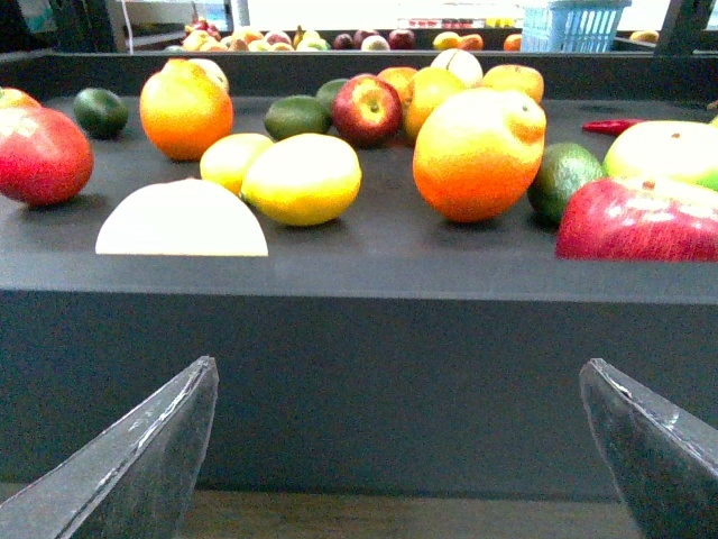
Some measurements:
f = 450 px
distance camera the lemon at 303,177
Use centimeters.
30.4 centimeters

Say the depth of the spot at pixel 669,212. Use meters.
0.198 meters

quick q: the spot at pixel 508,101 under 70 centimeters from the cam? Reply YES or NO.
YES

